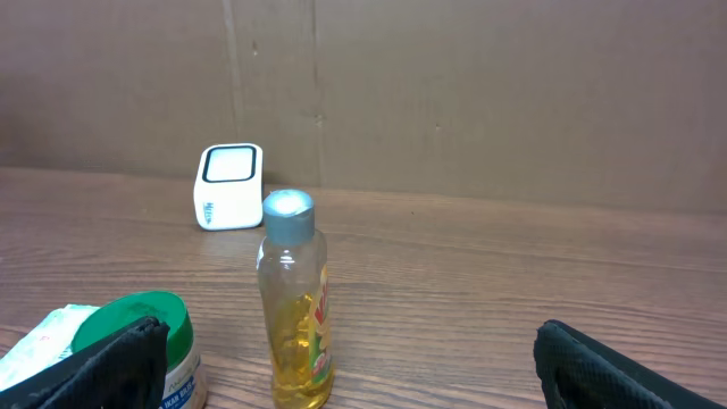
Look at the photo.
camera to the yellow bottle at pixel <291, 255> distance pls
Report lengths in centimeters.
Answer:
22.5 centimeters
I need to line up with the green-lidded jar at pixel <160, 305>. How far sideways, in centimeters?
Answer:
Left 13.9 centimeters
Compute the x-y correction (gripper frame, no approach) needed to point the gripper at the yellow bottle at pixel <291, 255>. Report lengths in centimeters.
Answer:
Left 4.3 centimeters; down 5.1 centimeters
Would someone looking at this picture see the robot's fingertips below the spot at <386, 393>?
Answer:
No
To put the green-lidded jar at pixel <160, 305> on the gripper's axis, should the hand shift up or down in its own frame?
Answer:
Down
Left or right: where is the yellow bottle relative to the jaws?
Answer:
Left
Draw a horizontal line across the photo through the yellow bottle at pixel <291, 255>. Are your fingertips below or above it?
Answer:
Below
